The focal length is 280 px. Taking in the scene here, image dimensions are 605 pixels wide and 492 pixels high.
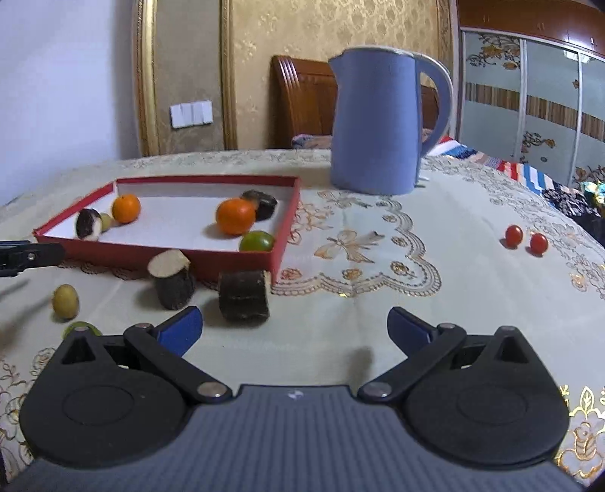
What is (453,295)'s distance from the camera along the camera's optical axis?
0.207m

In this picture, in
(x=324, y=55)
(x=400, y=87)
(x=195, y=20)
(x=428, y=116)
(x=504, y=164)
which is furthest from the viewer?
(x=428, y=116)

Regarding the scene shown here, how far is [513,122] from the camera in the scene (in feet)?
7.567

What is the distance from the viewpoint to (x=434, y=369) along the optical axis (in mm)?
64

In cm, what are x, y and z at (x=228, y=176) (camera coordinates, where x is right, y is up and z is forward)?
(-9.1, 8.8, 37.9)

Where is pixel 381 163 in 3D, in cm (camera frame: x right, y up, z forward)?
(12.9, 11.3, 39.5)

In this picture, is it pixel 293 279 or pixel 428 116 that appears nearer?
pixel 293 279

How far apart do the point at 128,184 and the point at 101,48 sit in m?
0.830

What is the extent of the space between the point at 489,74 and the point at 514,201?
3273 millimetres

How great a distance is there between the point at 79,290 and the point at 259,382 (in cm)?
20.0

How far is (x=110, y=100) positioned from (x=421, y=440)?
1.199 meters

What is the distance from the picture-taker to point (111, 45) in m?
0.709

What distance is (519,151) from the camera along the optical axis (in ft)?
7.782

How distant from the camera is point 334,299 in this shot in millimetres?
210

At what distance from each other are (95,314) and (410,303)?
0.256 meters

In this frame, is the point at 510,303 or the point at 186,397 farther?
the point at 510,303

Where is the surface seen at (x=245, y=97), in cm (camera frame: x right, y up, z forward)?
(-21.7, 63.7, 113.6)

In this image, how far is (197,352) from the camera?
0.166m

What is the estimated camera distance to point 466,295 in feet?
0.674

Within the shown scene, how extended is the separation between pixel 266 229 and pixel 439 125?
1.087ft

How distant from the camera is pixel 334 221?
32.6cm

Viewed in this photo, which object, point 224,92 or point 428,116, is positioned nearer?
point 224,92

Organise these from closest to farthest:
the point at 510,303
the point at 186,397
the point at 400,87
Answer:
the point at 186,397 < the point at 510,303 < the point at 400,87
